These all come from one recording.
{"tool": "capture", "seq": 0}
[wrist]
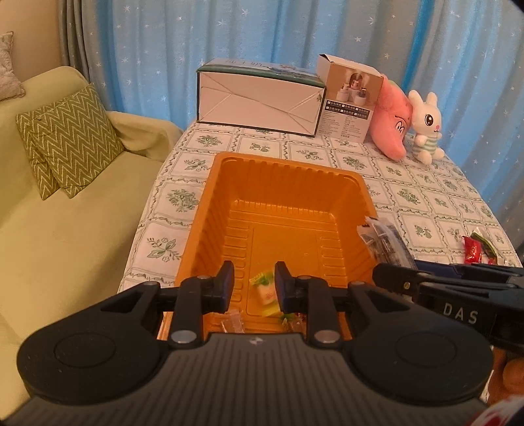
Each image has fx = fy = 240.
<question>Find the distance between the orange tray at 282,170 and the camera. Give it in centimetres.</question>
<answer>From the look of it, the orange tray at 282,170 is 33.8 cm from the camera.</answer>
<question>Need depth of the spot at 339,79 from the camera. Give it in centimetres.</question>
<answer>Relative to the camera, the spot at 339,79 sits at a depth of 46.3 cm.</answer>
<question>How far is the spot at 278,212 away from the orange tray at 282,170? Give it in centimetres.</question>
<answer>Taking depth into account, the spot at 278,212 and the orange tray at 282,170 are 6.1 cm apart.</answer>
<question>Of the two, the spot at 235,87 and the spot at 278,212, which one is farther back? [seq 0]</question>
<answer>Looking at the spot at 235,87 and the spot at 278,212, the one further back is the spot at 235,87.</answer>
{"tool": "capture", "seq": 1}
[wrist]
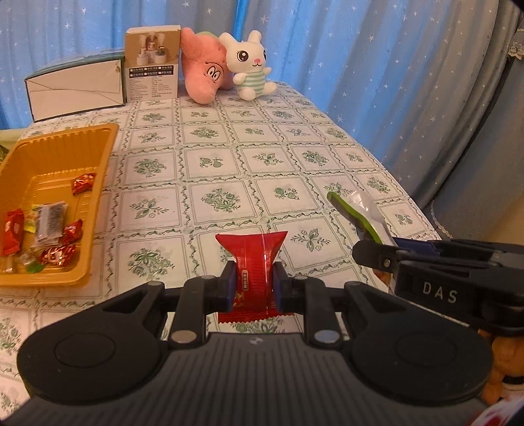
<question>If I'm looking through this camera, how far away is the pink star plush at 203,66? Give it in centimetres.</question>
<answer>Looking through the camera, the pink star plush at 203,66 is about 52.8 cm away.</answer>
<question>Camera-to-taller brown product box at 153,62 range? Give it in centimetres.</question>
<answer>The taller brown product box at 153,62 appears at a camera distance of 47.0 cm.</answer>
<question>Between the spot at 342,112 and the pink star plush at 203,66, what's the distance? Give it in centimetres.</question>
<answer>distance from the spot at 342,112 to the pink star plush at 203,66 is roughly 63.3 cm</answer>
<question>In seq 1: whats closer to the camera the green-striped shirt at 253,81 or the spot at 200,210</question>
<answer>In the comparison between the green-striped shirt at 253,81 and the spot at 200,210, the closer to the camera is the spot at 200,210.</answer>
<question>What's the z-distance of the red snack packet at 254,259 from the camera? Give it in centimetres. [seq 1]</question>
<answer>The range from the camera to the red snack packet at 254,259 is 14.7 cm.</answer>
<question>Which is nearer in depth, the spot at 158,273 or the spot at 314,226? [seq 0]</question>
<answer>Comparing the spot at 158,273 with the spot at 314,226, the nearer to the camera is the spot at 158,273.</answer>
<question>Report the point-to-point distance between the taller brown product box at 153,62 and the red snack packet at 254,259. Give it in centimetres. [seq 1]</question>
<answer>Going straight from the taller brown product box at 153,62 to the red snack packet at 254,259 covers 55.1 cm.</answer>
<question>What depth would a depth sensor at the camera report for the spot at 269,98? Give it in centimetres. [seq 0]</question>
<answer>Seen from the camera, the spot at 269,98 lies at a depth of 48.9 cm.</answer>
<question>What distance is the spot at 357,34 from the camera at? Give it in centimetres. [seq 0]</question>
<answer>The picture puts the spot at 357,34 at a depth of 59.5 cm.</answer>
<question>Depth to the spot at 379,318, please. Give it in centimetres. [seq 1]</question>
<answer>The picture puts the spot at 379,318 at a depth of 6.3 cm.</answer>
